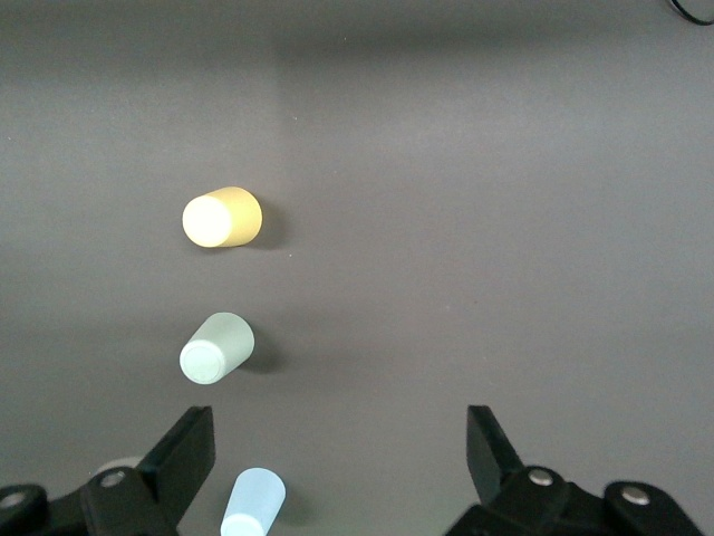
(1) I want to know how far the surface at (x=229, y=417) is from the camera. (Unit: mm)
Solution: 616
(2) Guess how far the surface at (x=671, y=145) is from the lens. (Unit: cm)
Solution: 51.9
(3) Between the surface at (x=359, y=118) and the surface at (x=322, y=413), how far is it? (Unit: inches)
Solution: 15.7
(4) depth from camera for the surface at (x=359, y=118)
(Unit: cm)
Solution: 52.9
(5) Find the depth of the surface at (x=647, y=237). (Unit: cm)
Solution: 54.1
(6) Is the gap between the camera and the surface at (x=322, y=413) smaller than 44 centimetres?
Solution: Nope
